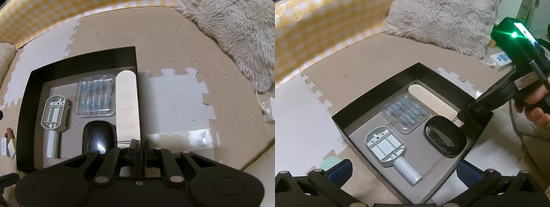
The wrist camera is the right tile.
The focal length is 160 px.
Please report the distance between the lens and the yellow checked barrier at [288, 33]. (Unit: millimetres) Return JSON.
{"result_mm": 254}
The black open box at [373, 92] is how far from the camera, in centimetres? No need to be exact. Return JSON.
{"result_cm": 26}
